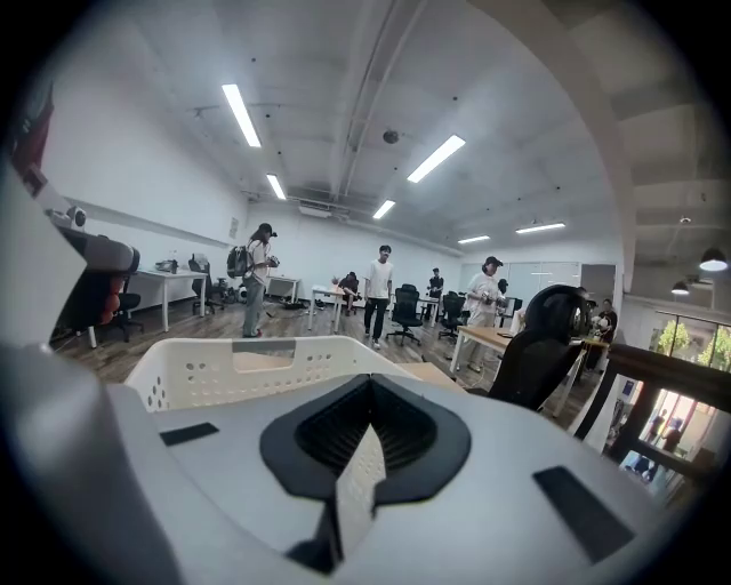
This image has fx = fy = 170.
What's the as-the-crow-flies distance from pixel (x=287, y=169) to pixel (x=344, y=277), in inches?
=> Approximately 137.7 in.
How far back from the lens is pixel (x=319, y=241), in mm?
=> Roughly 5342 mm from the viewpoint.
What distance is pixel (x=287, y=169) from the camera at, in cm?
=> Around 339.9 cm.
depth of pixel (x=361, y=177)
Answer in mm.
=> The camera is 3908 mm from pixel (x=361, y=177).
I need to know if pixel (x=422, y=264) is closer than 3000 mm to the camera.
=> Nope
